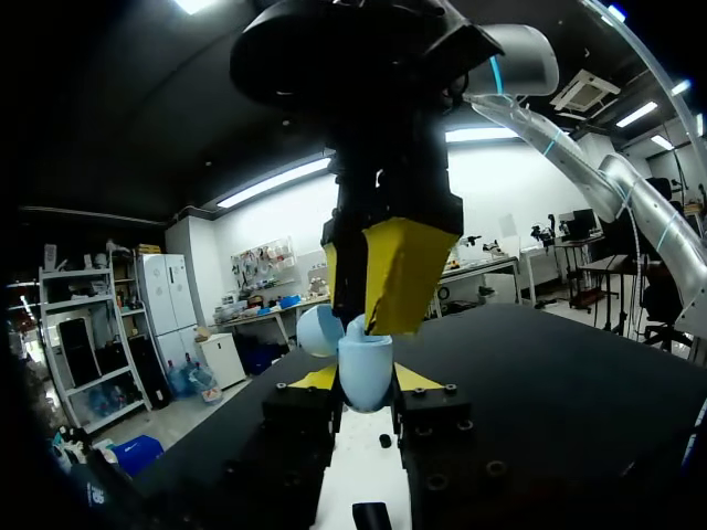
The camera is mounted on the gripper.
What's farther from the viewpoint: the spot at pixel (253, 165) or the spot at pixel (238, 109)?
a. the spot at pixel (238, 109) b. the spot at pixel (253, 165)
b
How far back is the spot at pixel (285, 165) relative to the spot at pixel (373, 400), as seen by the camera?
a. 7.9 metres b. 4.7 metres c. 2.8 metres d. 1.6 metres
c
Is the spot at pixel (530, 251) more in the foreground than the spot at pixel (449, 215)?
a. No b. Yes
a
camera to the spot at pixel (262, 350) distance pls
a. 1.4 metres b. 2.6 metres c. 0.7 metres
b
